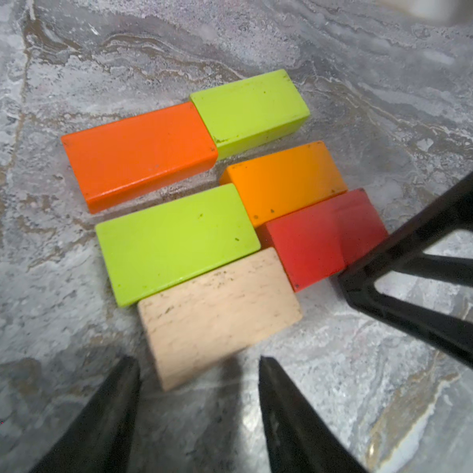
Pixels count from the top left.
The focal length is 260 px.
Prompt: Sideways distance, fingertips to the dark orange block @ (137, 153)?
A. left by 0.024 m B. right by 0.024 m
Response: A

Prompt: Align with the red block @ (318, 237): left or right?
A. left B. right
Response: B

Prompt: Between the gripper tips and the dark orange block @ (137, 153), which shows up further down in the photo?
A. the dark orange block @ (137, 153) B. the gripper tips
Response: B

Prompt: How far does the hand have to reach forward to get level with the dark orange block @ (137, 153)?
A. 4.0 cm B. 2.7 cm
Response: A

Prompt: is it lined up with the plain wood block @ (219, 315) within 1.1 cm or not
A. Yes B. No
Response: B

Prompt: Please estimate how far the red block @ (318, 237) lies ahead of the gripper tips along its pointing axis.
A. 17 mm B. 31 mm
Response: B

